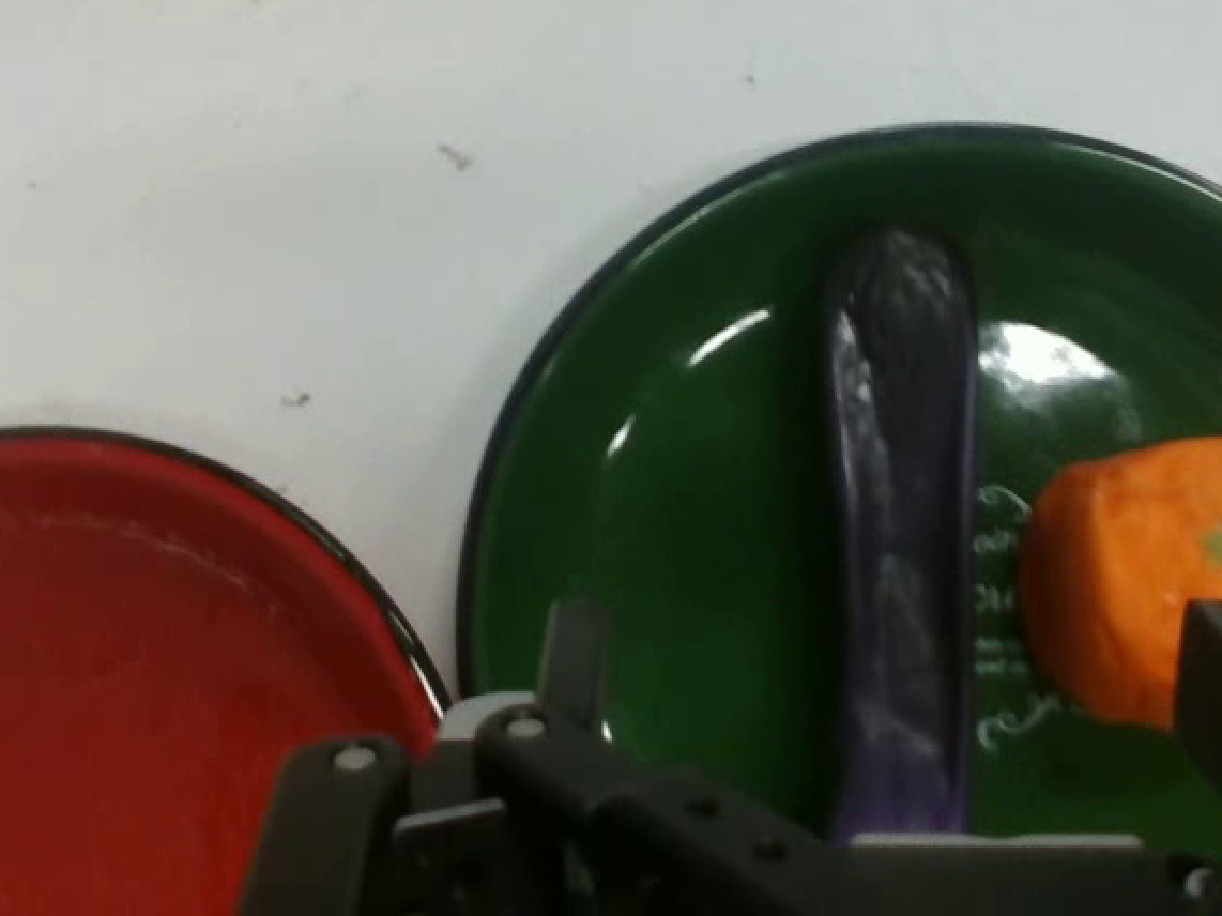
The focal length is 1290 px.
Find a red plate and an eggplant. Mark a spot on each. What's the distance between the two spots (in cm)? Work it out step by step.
Red plate: pixel (182, 632), depth ~ 31.6 cm
Eggplant: pixel (899, 300), depth ~ 29.5 cm
Offset across the image ~ 18.8 cm
Depth offset = 31.6 - 29.5 = 2.1 cm
Distance = sqrt(offset across the image**2 + depth offset**2) = sqrt(18.8**2 + 2.1**2) = 18.9 cm
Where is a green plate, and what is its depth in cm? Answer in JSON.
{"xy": [658, 478], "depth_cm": 31.7}
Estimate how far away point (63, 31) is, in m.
0.376
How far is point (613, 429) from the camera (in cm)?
31.8
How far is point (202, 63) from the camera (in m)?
0.368
